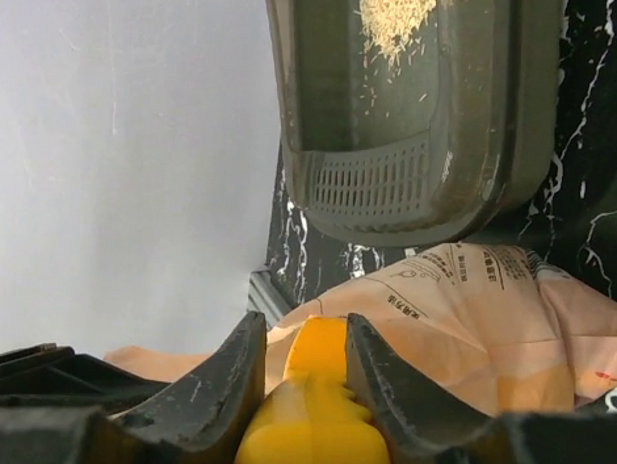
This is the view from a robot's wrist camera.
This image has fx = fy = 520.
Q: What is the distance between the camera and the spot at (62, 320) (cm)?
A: 74.8
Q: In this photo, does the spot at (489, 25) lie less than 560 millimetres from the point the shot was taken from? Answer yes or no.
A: Yes.
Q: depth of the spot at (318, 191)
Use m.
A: 0.455
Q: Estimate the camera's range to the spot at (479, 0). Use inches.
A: 10.9
